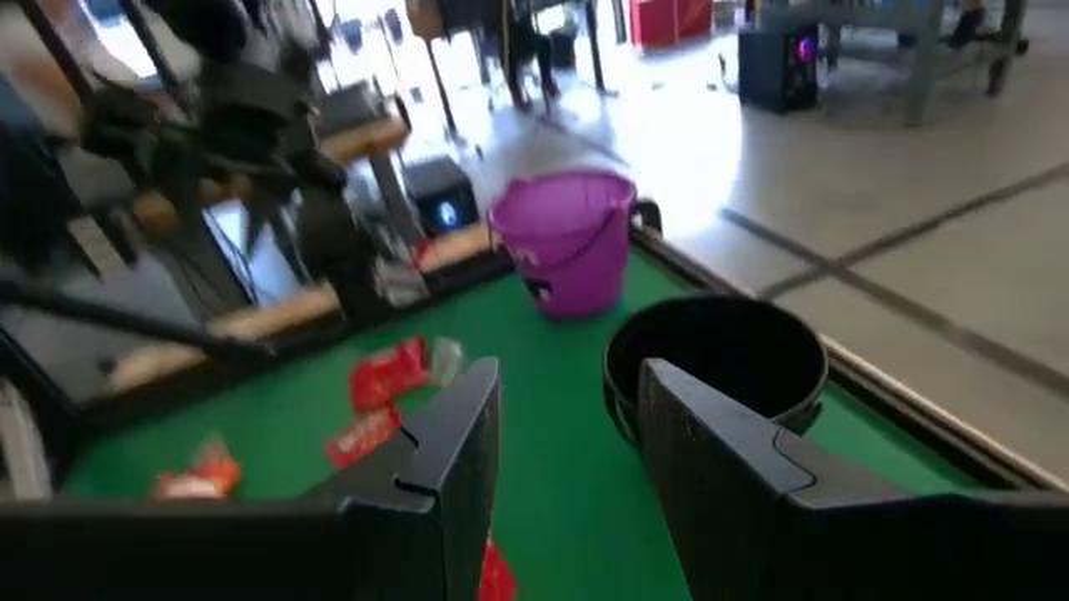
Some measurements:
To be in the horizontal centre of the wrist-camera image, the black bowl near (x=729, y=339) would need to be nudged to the left.
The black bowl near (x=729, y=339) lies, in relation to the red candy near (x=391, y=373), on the right side of it in the image.
